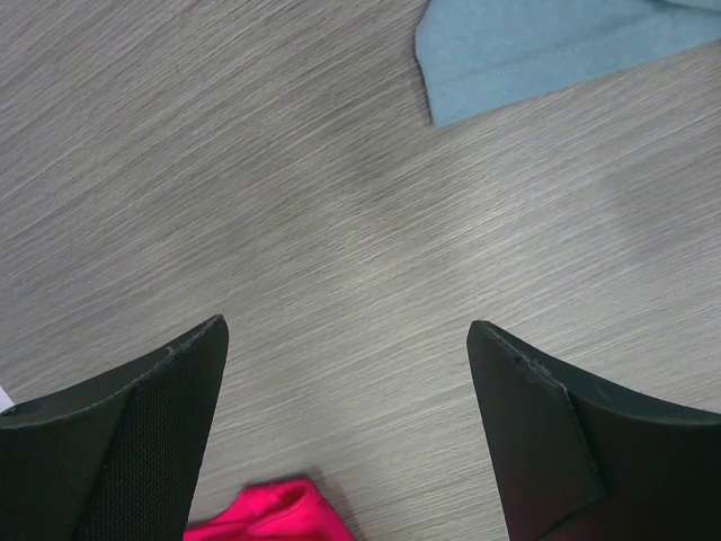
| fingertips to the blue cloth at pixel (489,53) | 0.179 m |
